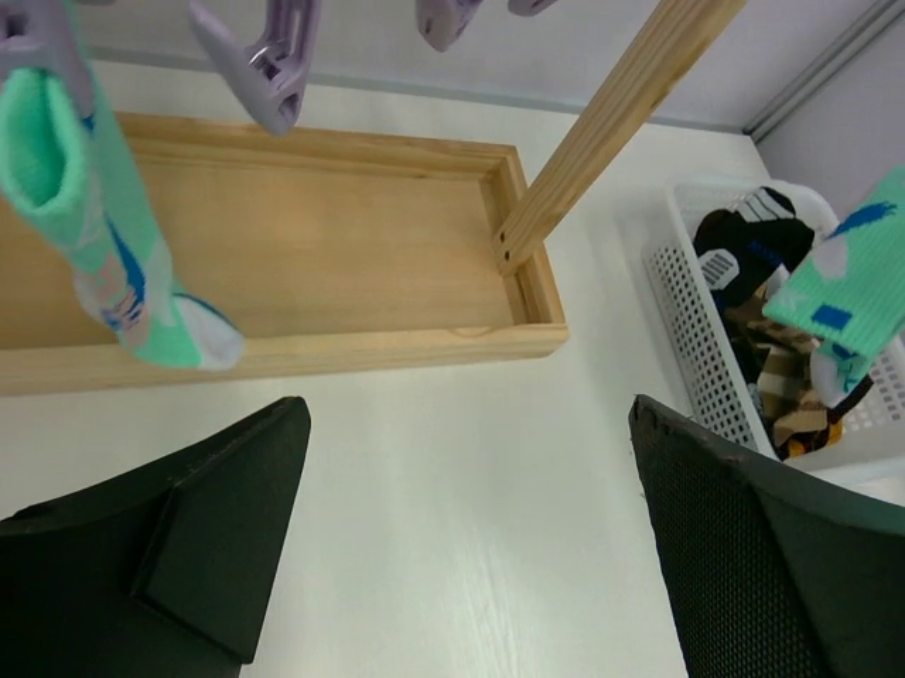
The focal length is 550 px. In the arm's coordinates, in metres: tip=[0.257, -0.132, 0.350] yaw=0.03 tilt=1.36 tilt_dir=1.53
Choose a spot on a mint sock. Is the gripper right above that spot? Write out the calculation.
Mint sock: at (71, 180)
Where the gripper would land: (324, 551)
Gap right in the picture ~ -0.118 m
Gap up in the picture ~ 0.067 m
Picture right, in the arm's axes = (cos(yaw), sin(yaw)) = (cos(0.03), sin(0.03)) = (1.000, 0.030)
Picture up, in the arm's axes = (-sin(yaw), cos(yaw)) = (-0.030, 1.000)
Move = gap right * picture right + gap up * picture up = -0.118 * (1.000, 0.030) + 0.067 * (-0.030, 1.000) = (-0.120, 0.063) m
Target = tip + move = (0.257, -0.132) + (-0.120, 0.063) = (0.137, -0.069) m
Distance to move = sqrt((-0.120)**2 + 0.063**2) = 0.136 m
Lined up (within 0.02 m)? 0.136 >= 0.02, so no
